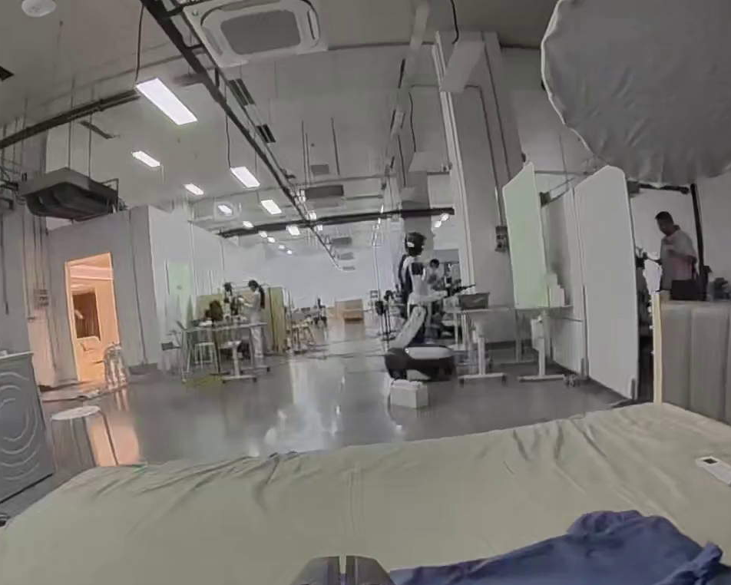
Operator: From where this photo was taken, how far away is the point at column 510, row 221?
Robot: 4.93 metres.
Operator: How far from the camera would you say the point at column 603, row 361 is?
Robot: 3.27 metres.
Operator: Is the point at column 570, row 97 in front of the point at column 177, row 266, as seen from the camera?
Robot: Yes.
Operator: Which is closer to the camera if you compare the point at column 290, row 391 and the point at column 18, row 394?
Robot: The point at column 18, row 394.
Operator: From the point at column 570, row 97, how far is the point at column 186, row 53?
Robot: 3.96 metres.
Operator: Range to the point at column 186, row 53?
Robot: 3.87 metres.
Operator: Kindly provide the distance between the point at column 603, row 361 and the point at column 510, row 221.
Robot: 2.17 metres.
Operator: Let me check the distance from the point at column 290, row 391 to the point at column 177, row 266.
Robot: 4.02 metres.
